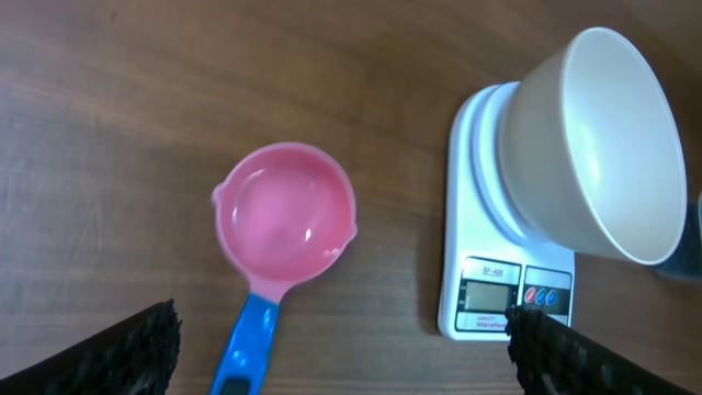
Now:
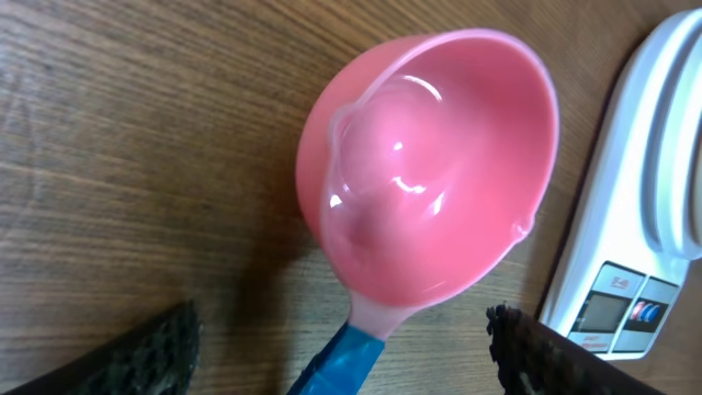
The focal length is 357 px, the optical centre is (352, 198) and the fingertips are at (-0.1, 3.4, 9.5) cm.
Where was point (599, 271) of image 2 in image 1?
[464, 263]
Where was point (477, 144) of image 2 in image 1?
[326, 199]
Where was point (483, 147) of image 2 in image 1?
[330, 200]
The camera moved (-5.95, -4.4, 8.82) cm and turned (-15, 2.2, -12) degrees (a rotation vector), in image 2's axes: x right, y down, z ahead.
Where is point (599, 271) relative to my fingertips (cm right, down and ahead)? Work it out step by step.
Match in image 1: (464, 263)
Lens distortion: small
Corrected for the turn = (464, 263) rotated by (15, -2.2, 12) degrees = (441, 189)
Disparity in x = 441 - 599 = -158 px
Pixels from centre = 441 - 352 = 89 px
Depth = (focal length × move right - pixels from centre × move ahead) / disparity = (357 × (-5.95) - 89 × 8.82) / (-158) = (-2124.15 - 784.98) / (-158) = -2909.13 / (-158) = 18.4 cm
Right of the camera ≈ 12.9 cm
Down from the camera ≈ 3.8 cm
Offset = (right, down, depth) - fingertips = (12.9, 3.8, 18.4) - (-0.1, 3.4, 9.5) = (13.0, 0.4, 8.9) cm
Would the fingertips close on that exact spot? no
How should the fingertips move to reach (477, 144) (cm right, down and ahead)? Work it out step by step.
Match in image 1: (326, 199)
Lens distortion: small
Corrected for the turn = (326, 199) rotated by (15, -2.2, 12) degrees = (321, 97)
Disparity in x = 321 - 477 = -156 px
Pixels from centre = 321 - 352 = -31 px
Depth = (focal length × move right - pixels from centre × move ahead) / disparity = (357 × (-5.95) - (-31) × 8.82) / (-156) = (-2124.15 - (-273.42)) / (-156) = -1850.73 / (-156) = 11.9 cm
Right of the camera = (x - centre x) × depth / focal length = (477 - 352) × 11.9 / 357 = 4.2 cm
Down from the camera = (y - centre y) × depth / focal length = (144 - 198) × 11.9 / 357 = -1.8 cm
Offset = (right, down, depth) - fingertips = (4.2, -1.8, 11.9) - (-0.1, 3.4, 9.5) = (4.3, -5.2, 2.4) cm
Would the fingertips close on that exact spot? no
